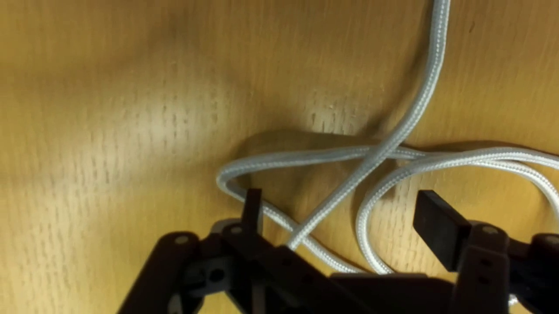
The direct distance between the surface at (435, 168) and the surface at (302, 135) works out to 7.5 cm.
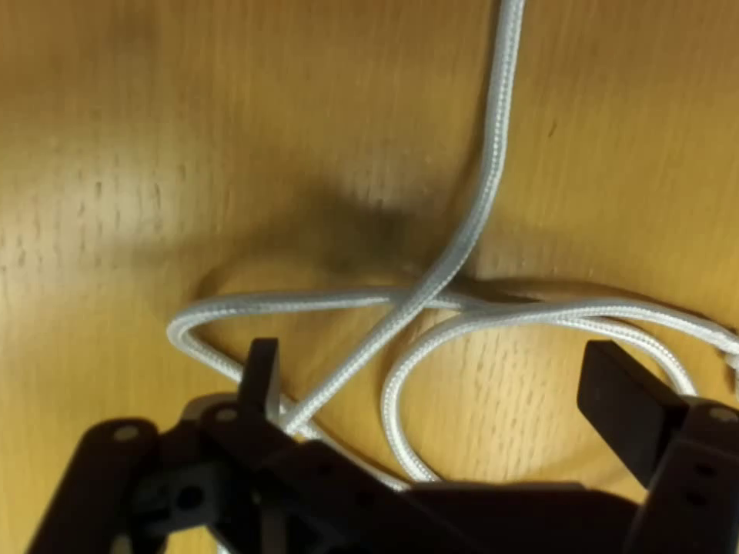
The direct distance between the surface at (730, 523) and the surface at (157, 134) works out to 15.7 cm.
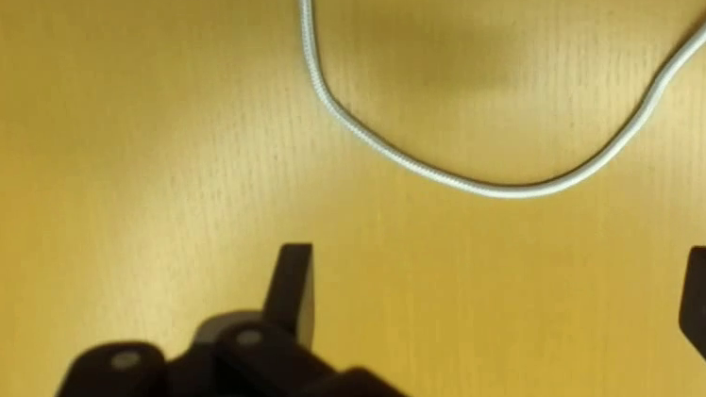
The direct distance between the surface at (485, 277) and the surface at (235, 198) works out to 14.4 cm.
